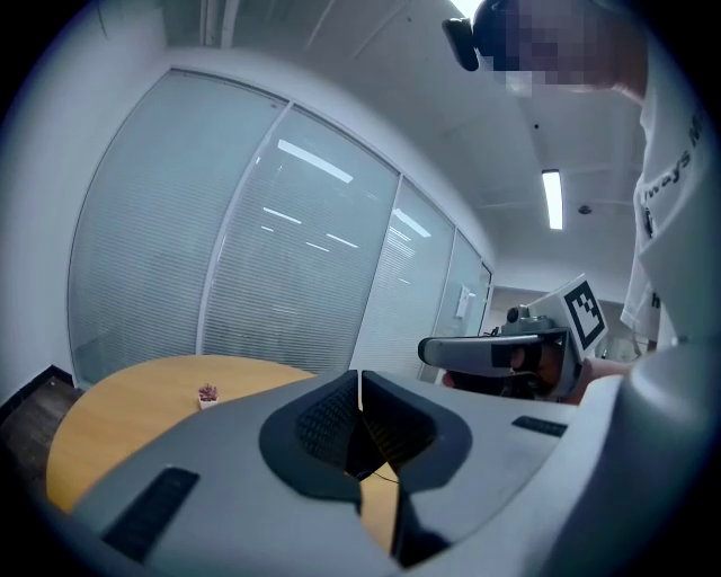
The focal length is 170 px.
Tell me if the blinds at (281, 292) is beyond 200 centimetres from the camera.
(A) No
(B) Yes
A
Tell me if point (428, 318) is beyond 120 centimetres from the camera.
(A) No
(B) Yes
B
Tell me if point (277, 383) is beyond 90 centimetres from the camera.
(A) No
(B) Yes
A
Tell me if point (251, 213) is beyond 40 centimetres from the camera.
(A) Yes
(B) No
A
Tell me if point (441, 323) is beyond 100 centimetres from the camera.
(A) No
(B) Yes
B
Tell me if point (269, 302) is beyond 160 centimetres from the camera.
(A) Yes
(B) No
B
